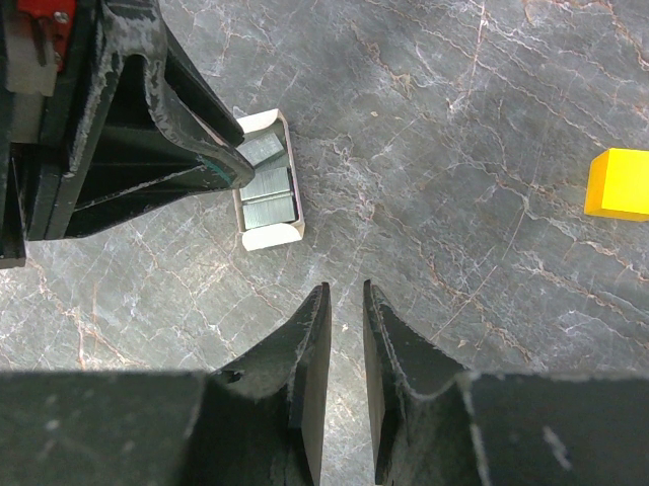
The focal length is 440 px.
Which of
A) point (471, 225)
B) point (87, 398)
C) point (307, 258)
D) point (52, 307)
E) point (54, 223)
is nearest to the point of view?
point (87, 398)

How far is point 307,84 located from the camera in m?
0.231

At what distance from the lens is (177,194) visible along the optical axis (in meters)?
0.180

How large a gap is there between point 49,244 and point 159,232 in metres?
0.074

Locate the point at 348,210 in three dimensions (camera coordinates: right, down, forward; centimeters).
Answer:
(1.2, -1.7, 22.2)

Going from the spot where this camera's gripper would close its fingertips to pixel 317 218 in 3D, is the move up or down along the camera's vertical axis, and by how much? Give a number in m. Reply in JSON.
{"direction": "up", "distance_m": 0.030}

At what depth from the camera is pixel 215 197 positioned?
0.242m

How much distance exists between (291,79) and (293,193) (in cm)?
6.5

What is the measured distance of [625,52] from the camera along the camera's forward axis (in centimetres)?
19.2

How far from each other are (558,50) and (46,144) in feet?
0.690

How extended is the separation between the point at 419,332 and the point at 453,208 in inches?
2.47

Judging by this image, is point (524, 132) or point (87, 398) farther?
point (524, 132)

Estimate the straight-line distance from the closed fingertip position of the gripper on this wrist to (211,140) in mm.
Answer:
70

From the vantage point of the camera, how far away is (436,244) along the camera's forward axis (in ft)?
0.690

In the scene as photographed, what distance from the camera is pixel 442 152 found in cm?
21.1

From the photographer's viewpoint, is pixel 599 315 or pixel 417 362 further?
pixel 599 315

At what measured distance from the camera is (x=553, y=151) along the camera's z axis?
7.81 inches

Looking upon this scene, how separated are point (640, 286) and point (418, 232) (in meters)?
0.102

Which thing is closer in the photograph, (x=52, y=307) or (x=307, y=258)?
(x=307, y=258)

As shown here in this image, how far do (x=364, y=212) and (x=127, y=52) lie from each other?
15.0cm

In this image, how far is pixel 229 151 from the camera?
0.167 metres

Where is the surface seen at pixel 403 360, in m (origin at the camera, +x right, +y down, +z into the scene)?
(0.015, 0.022, 0.082)

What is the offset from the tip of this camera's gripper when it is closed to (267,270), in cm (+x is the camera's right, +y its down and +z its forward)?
(-3.7, -0.3, 8.3)

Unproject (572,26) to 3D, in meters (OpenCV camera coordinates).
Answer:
(0.117, -0.102, 0.198)

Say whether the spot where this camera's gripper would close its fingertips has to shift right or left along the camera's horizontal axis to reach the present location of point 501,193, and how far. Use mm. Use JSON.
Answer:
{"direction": "right", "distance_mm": 77}

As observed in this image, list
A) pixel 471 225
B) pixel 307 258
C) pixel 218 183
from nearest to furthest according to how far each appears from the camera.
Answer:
pixel 218 183 → pixel 471 225 → pixel 307 258

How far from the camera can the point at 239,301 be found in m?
0.235
